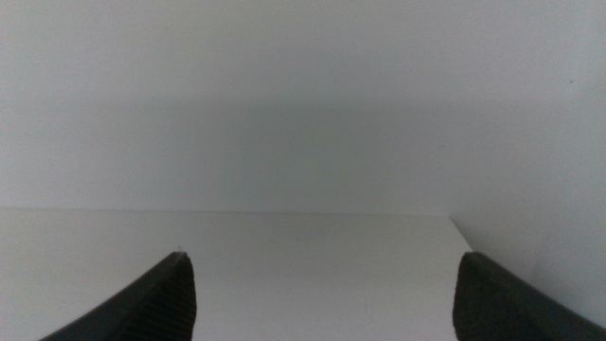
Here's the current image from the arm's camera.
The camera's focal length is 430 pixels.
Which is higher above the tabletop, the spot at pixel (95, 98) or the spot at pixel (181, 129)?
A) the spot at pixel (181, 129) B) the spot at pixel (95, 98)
B)
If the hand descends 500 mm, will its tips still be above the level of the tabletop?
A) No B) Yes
A)
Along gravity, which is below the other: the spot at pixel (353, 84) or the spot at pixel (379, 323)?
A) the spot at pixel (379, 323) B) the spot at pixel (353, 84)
A)
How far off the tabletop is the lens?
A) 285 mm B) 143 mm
A)
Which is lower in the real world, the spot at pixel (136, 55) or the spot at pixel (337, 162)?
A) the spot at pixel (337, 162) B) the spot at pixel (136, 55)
A)
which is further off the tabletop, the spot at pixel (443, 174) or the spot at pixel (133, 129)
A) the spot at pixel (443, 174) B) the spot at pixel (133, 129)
B)
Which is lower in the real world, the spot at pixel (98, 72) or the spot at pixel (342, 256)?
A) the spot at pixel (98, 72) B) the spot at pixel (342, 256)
B)
